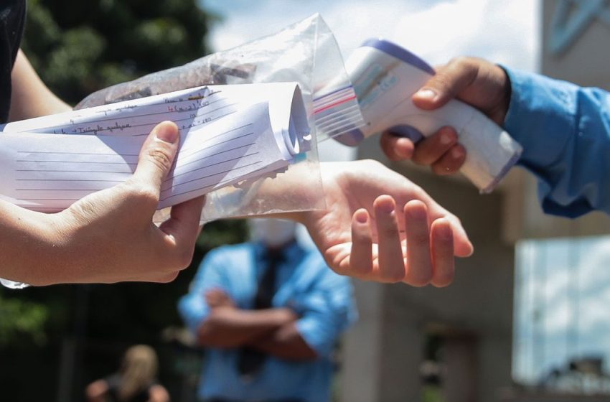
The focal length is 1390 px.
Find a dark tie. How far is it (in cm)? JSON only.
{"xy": [260, 302], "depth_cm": 429.6}
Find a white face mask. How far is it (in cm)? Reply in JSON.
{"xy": [272, 231], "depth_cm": 438.5}
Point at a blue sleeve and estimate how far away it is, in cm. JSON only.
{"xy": [326, 311], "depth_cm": 420.9}
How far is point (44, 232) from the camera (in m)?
2.227
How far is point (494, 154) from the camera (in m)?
2.707
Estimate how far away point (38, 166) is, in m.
2.293
